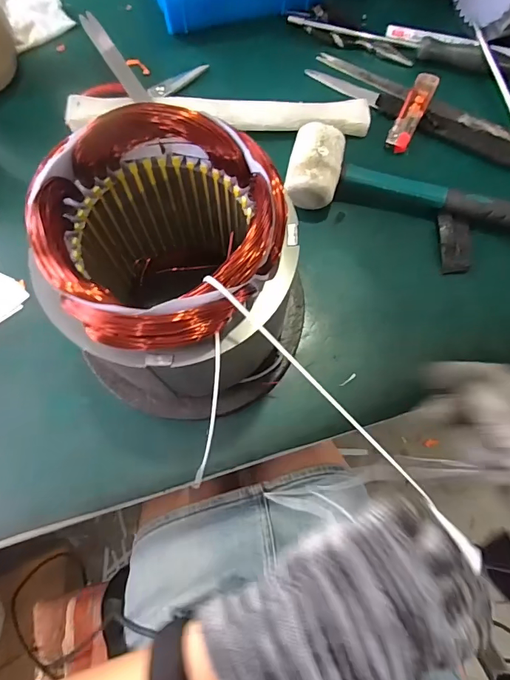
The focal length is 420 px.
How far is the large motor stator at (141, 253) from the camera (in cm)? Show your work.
Edge pixels: (165, 104), (165, 419)
Actual size ≈ 22.5 cm
Size in pixels = 419 − 104 = 315 px
Distance from the camera = focal length × actual size ÷ size in pixels = 420 × 22.5 ÷ 315 = 30.0 cm
